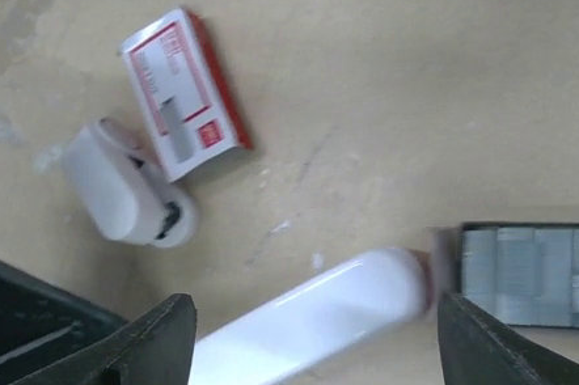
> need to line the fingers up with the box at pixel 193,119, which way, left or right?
Left.
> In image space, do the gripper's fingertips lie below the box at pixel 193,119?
Yes.
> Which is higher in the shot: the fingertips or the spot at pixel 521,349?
The fingertips.
